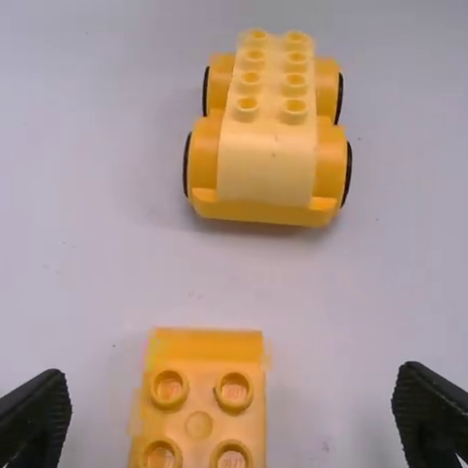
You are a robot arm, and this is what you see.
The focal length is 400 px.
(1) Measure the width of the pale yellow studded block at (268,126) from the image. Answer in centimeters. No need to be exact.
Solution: about 3 centimeters
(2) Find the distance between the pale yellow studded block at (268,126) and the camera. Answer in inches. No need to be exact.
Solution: about 5 inches
